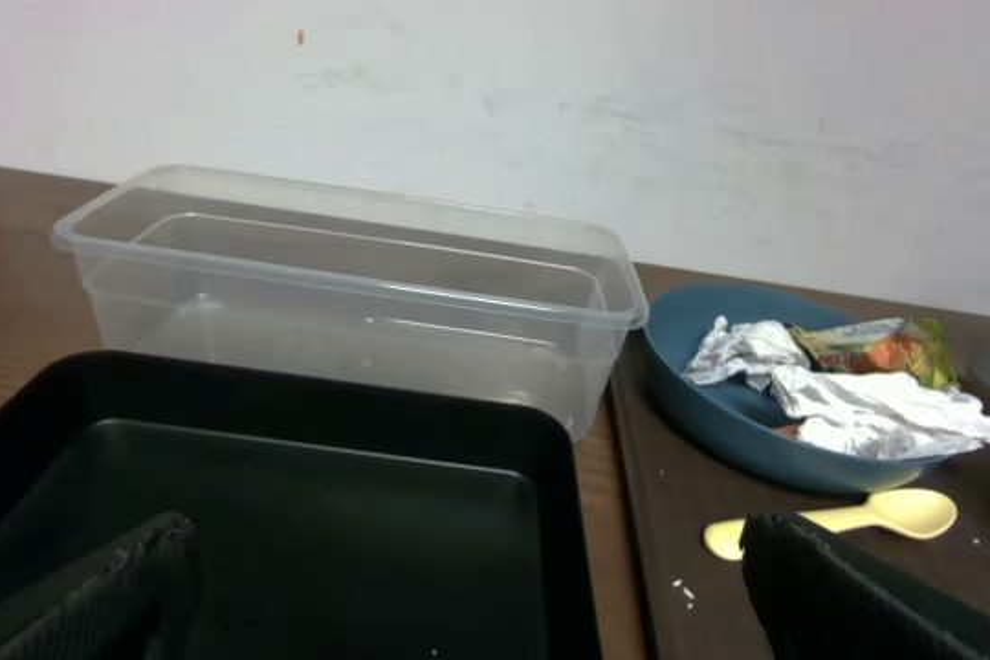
you're the gripper. is the light blue bowl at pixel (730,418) less than 100 millimetres from your fingertips? (yes/no) Answer: no
What's the lateral misalignment of the black tray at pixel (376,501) relative to the jaws? Answer in a sentence. Answer: The lateral move that lines the hand up with the black tray is 47 millimetres left.
How far forward of the tool tip is the black tray, along the tool axis? Answer in a sentence. Answer: The forward offset of the black tray from the gripper's fingertips along the tool axis is 165 millimetres.
